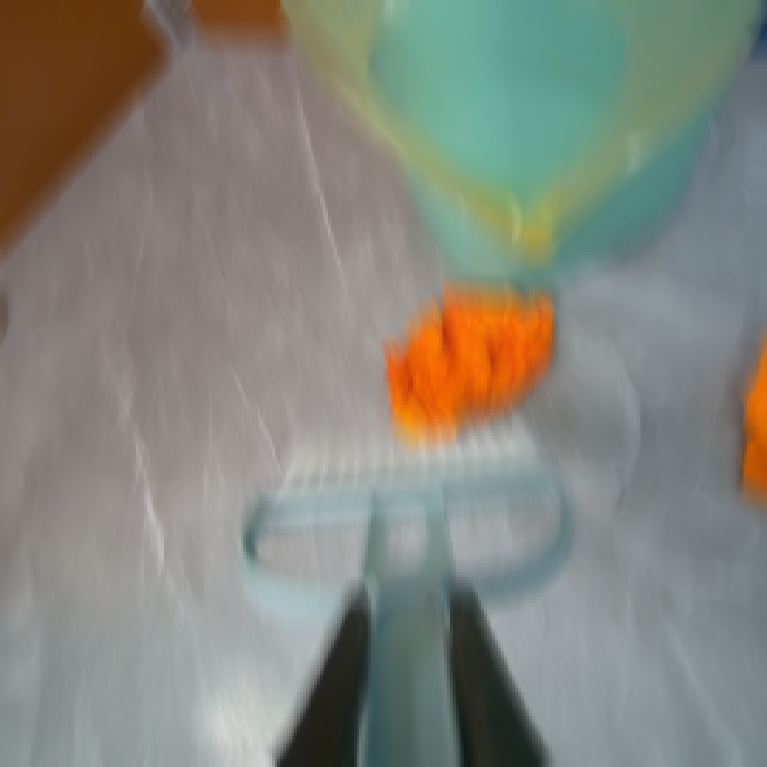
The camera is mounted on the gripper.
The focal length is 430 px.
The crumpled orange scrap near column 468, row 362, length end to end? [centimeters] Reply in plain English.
I make the crumpled orange scrap near column 468, row 362 about 11.7cm.
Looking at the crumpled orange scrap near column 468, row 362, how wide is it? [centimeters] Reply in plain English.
8.3cm
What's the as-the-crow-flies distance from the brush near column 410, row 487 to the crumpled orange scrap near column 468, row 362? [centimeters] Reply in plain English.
Best guess: 17.1cm.
